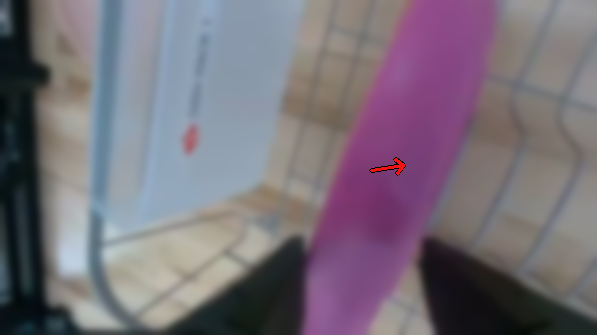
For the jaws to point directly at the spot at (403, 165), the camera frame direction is up.
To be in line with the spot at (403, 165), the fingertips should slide 1.1 cm to the right.
